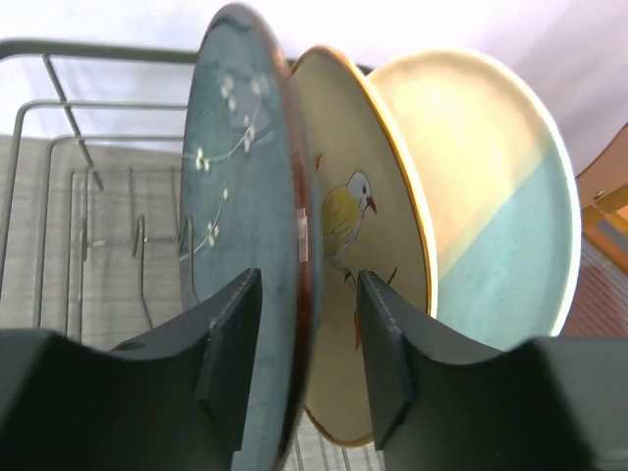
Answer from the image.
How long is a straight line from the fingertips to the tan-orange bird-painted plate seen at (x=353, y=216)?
about 41 mm
